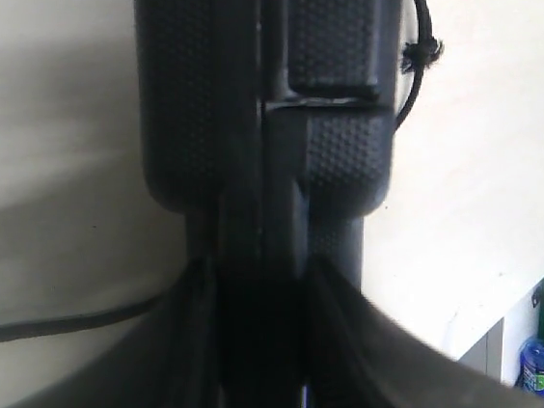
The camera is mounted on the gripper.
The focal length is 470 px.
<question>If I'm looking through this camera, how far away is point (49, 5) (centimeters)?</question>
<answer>Point (49, 5) sits about 22.5 centimeters away.</answer>
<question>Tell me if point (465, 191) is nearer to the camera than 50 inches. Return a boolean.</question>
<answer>true</answer>
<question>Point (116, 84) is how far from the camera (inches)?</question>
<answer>The depth is 9.9 inches.</answer>
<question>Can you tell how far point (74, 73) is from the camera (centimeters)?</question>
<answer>That's 23.7 centimeters.</answer>
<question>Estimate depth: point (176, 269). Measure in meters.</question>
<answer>It's about 0.294 meters away.</answer>
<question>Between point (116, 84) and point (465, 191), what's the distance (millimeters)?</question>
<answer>approx 399 millimeters</answer>
